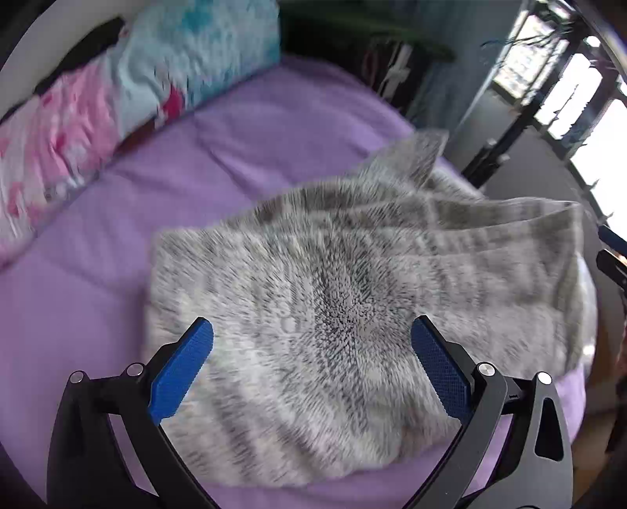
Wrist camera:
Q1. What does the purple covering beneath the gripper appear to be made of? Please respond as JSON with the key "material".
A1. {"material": "fabric"}

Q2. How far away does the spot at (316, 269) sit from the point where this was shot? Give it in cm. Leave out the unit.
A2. 21.0

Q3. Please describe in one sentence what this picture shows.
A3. A gripper with two black fingers and blue pads is positioned over a fuzzy grey-and-white cloth item lying on a purple-covered surface, with a colourful patterned fabric item at the upper left and windows at the upper right.

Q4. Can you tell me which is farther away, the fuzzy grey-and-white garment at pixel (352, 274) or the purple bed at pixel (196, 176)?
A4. purple bed

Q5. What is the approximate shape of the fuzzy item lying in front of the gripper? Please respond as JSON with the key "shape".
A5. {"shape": "roughly rectangular"}

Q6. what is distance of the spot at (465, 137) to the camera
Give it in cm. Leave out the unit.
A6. 66.6

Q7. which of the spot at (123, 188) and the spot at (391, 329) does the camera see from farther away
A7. spot at (123, 188)

